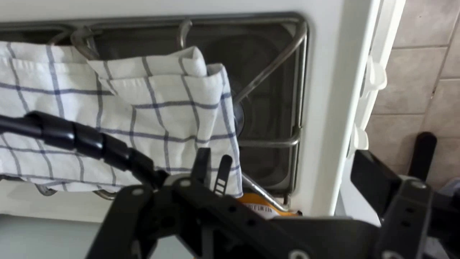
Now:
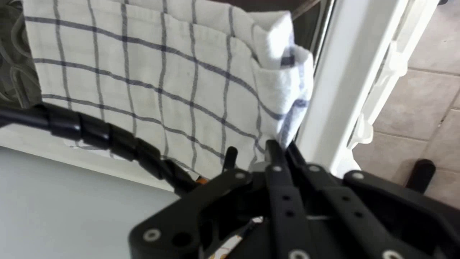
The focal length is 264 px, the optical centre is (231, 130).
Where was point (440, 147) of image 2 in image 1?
[436, 117]
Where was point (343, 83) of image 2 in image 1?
[330, 109]
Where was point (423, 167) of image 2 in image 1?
[425, 140]
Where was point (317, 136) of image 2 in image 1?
[316, 158]
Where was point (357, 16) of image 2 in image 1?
[331, 49]
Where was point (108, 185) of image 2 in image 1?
hidden
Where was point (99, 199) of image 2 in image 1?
hidden
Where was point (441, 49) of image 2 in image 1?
[419, 24]
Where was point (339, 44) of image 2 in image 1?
[319, 76]
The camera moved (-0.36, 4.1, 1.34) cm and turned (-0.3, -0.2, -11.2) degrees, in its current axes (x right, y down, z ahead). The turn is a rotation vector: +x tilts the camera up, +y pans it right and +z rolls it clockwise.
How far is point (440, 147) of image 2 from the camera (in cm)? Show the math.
In image 1: (436, 117)
Lens distortion: small
Corrected for the turn = (436, 117) rotated by (0.3, 0.2, 11.2) degrees = (436, 156)
Shift in y = 156 - 147 = 9 px, too small to triangulate
Depth by eye ≈ 112.9 cm
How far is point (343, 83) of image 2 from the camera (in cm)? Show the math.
In image 1: (330, 109)
Lens distortion: small
Corrected for the turn = (330, 109) rotated by (0.3, 0.2, 11.2) degrees = (333, 127)
Shift in y = 127 - 83 = 44 px
Pixels from centre = 127 - 130 = -3 px
Depth = (focal length × move down - pixels from centre × move ahead) / shift = (264 × 4.1 - (-3) × 1.34) / 44 = (1082.4 - (-4.02)) / 44 = 1086.42 / 44 = 24.7 cm
